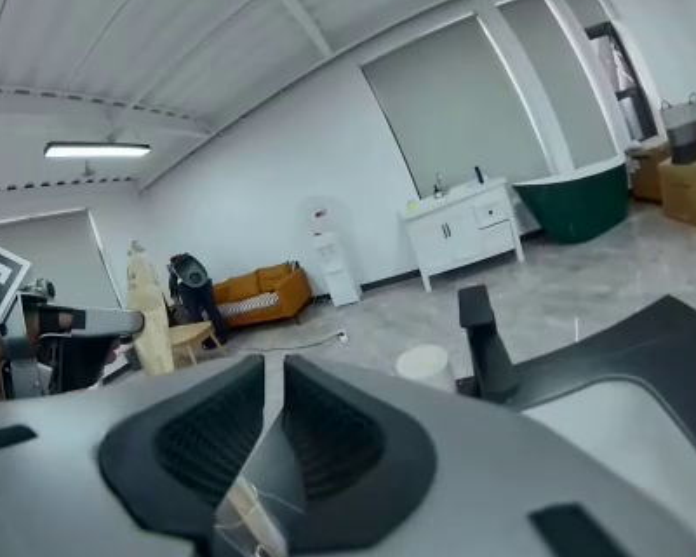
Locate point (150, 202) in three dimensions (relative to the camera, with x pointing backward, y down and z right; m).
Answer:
(-3.571, -1.251, -3.400)

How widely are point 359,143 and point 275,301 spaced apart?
6.718ft

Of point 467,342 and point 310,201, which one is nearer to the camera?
point 467,342

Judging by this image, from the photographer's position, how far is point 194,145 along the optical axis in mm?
2995

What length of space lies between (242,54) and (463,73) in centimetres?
239.7

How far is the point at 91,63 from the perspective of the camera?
0.924m

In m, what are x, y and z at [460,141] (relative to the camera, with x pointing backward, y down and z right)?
(-2.652, -1.424, 1.296)

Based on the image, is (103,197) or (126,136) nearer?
(126,136)

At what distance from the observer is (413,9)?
6.384 feet

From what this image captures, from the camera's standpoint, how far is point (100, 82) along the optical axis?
1.147 metres

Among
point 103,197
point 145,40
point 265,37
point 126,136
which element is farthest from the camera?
point 103,197

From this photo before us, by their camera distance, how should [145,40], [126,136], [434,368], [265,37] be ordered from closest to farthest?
1. [434,368]
2. [145,40]
3. [265,37]
4. [126,136]

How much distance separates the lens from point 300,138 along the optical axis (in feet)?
9.351

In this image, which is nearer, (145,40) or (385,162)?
(145,40)

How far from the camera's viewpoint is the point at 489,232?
238.2 cm

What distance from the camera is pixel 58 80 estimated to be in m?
0.833

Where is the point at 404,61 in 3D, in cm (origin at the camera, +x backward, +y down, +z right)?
(-241.5, -236.2, 78.2)

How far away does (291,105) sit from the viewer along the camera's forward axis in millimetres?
2721

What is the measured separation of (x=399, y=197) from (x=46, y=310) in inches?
119.67

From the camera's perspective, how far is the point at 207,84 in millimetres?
2043

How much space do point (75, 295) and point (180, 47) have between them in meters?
3.549

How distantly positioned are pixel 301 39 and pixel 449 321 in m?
2.985

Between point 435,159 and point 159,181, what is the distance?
164.92 inches
